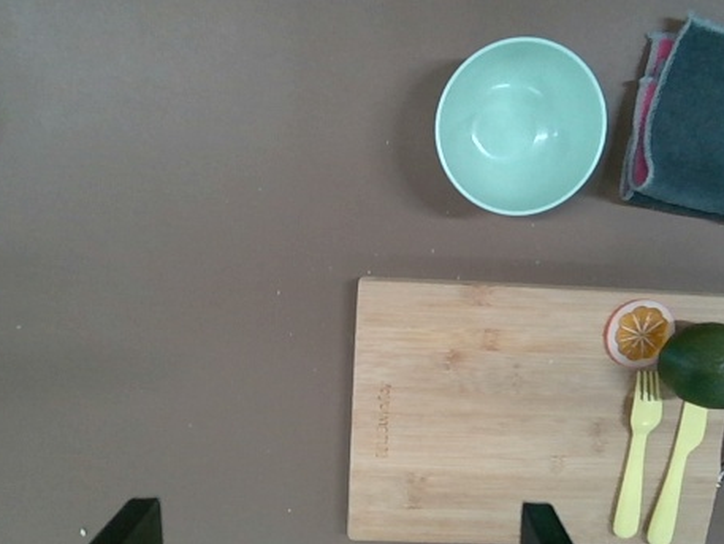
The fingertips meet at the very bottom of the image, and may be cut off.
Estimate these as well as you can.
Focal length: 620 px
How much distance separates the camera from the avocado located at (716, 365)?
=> 452 mm.
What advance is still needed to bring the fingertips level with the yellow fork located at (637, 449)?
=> 349 mm.
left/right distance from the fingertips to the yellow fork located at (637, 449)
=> 230 mm to the right.
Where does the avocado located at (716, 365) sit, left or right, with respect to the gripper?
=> Right.
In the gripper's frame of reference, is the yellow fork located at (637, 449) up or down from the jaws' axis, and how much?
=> 115 mm down.
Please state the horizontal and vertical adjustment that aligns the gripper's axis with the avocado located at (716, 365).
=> 258 mm to the right, 26 mm down.
